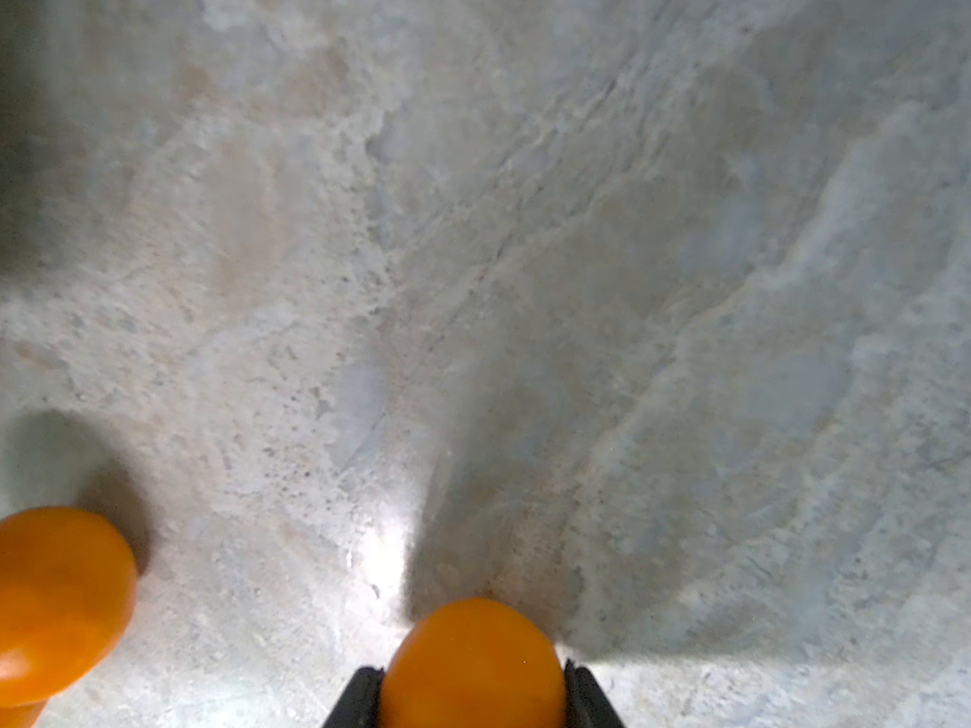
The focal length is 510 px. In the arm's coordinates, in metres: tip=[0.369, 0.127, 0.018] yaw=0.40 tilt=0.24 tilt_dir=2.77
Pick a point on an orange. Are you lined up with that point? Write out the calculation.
Orange: pixel (471, 720)
Where the gripper would land: (463, 695)
Offset right in the image: about 0.004 m
Offset up in the image: about 0.009 m (measured parallel to the ground, though from here the point appears below the landing spot)
Image right, in the arm's axes = (cos(yaw), sin(yaw)) = (cos(0.40), sin(0.40)) = (0.921, 0.389)
Image up, in the arm's axes = (-sin(yaw), cos(yaw)) = (-0.389, 0.921)
Move = offset right * image right + offset up * image up = 0.004 * (0.921, 0.389) + 0.009 * (-0.389, 0.921) = (0.000, 0.010) m
Goal = tip + move = (0.369, 0.127) + (0.000, 0.010) = (0.369, 0.137) m
Distance to move = sqrt(0.000^2 + 0.010^2) = 0.010 m
Lined up (within 0.02 m)? 0.010 < 0.02, so yes
